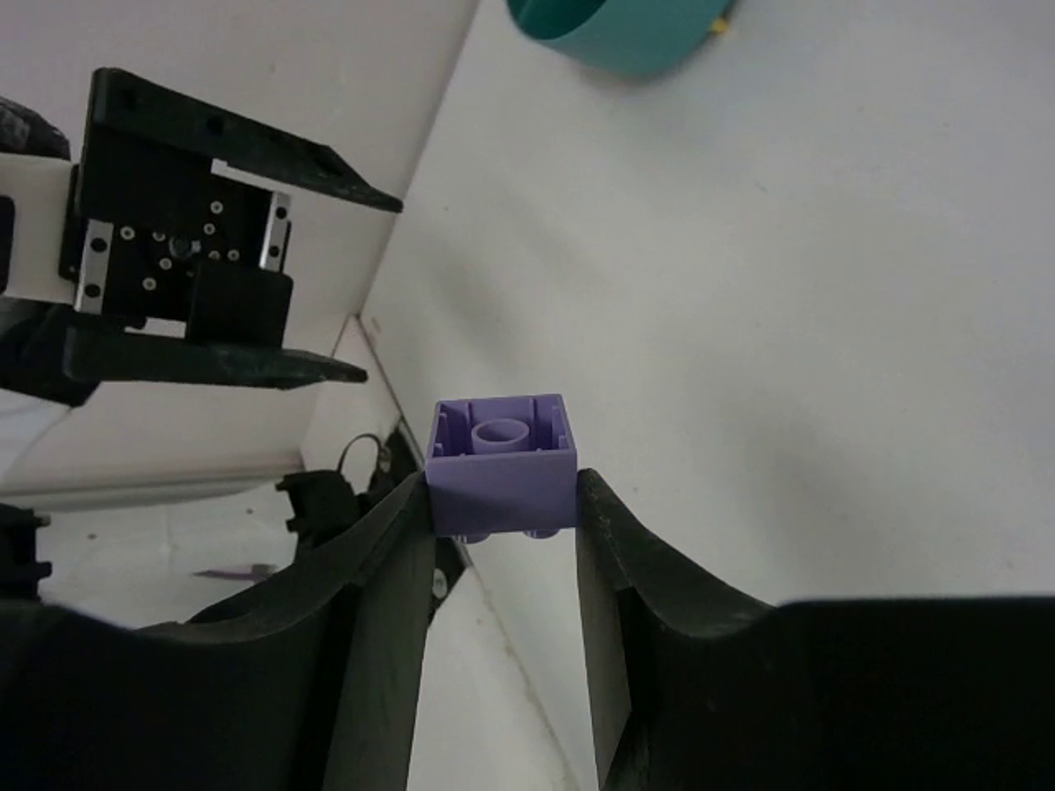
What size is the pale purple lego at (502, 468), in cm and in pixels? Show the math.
True size ≈ 3.2 cm
Opposite edges: (425, 473), (575, 464)
Size in the image = √((575 − 425)² + (473 − 464)²) = 150 px
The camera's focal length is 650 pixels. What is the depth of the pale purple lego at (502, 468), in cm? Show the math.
Distance from the camera = focal length × true size ÷ size in the image = 650 × 3.2 ÷ 150 = 13.9 cm
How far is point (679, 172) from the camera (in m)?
0.431
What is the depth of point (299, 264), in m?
0.773
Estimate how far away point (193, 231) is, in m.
0.300
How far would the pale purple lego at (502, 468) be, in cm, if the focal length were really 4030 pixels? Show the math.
Distance from the camera = focal length × true size ÷ size in the image = 4030 × 3.2 ÷ 150 = 86.0 cm
